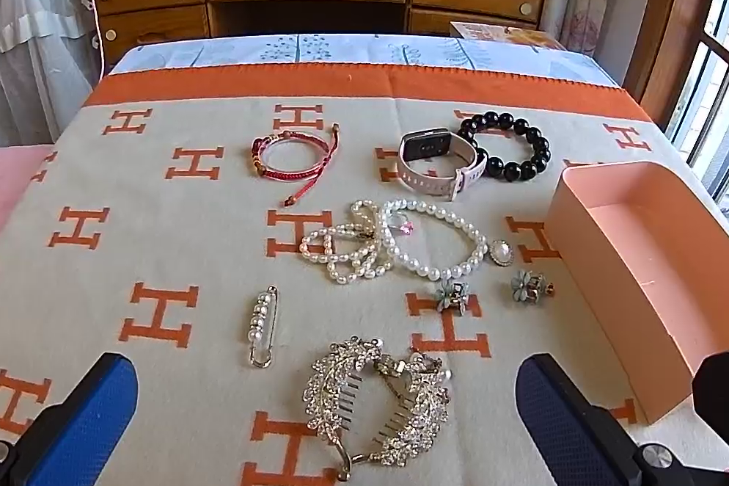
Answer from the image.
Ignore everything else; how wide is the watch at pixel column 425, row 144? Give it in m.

0.07 meters

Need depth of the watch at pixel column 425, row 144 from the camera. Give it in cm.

35 centimeters

